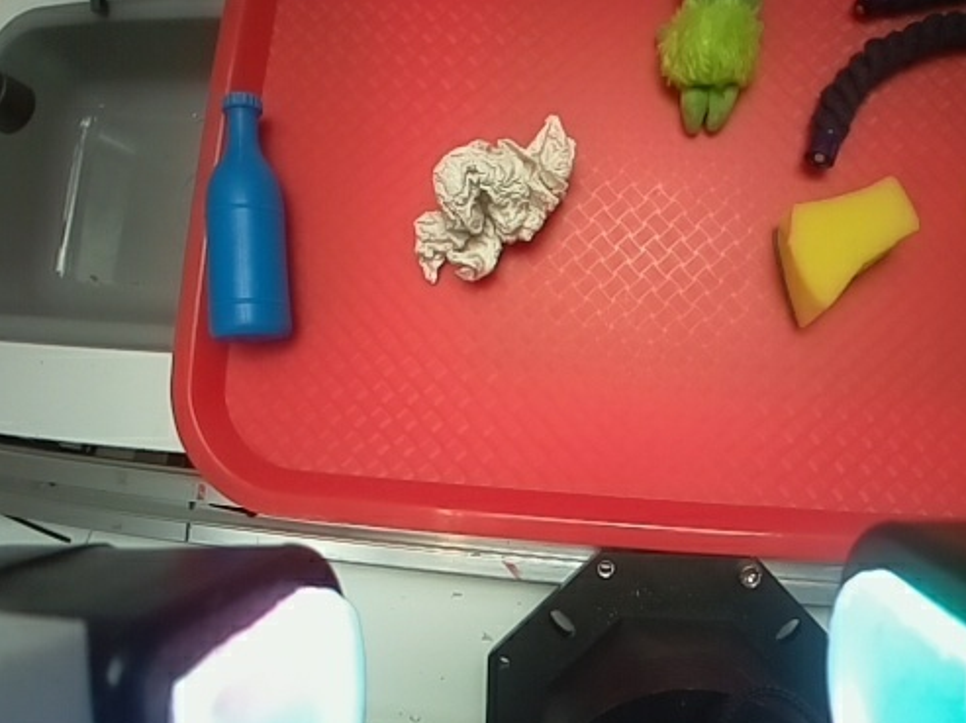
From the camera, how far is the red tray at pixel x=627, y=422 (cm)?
About 28.6 centimetres
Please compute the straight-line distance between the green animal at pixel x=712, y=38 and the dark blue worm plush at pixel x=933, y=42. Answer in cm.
About 10.7 centimetres
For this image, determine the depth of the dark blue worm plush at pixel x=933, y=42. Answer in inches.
About 11.2 inches
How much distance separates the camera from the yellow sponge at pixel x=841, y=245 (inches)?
About 10.3 inches
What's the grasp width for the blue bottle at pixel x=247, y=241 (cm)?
About 3.2 centimetres
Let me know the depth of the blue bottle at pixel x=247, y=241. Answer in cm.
About 27.3 centimetres
